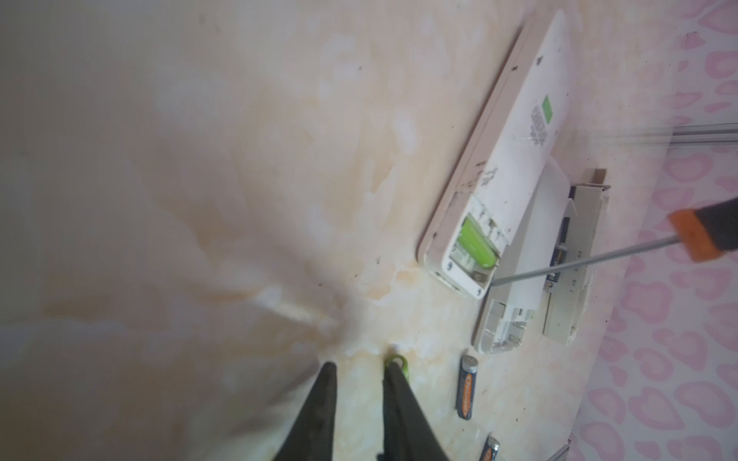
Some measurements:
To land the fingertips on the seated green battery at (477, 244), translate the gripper 6.1 cm right, 2.4 cm up and 5.0 cm forward.
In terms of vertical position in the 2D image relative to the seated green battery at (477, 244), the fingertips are further down.
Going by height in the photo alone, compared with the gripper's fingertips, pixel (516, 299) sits higher.
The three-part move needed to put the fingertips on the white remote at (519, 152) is 8.2 cm right, 6.3 cm up and 6.9 cm forward.
